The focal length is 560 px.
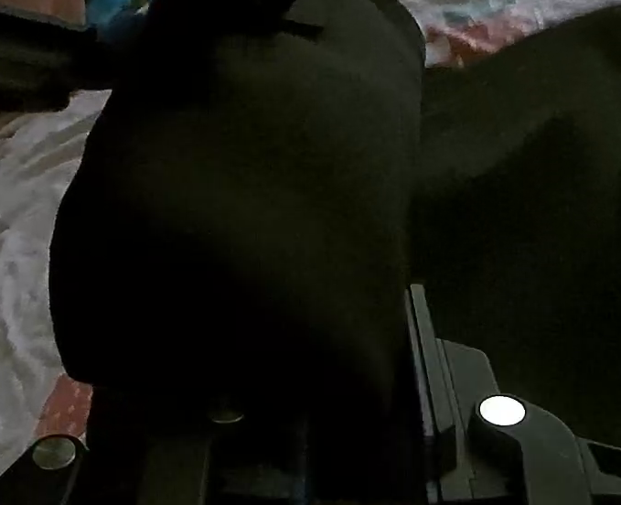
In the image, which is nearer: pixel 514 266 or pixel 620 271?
pixel 620 271

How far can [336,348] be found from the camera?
0.09m

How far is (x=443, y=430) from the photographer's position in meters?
0.08

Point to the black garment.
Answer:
(240, 219)

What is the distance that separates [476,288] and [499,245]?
1.7cm

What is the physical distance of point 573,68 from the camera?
0.21 meters

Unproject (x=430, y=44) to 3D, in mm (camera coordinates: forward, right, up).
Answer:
(329, 75, 130)

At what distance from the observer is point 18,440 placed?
0.25 meters

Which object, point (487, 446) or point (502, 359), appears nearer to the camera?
point (487, 446)

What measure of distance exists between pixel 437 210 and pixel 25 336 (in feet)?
0.87

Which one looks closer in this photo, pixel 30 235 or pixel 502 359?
pixel 502 359

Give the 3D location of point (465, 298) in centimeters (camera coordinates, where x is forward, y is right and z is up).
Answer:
(17.4, 4.9, -1.5)

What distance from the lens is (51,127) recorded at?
0.58m

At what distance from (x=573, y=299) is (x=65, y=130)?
537 mm

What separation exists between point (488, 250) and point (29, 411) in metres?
0.24

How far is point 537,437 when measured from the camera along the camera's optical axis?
0.236 feet

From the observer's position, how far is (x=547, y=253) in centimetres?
16.7

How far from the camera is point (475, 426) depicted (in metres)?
0.08
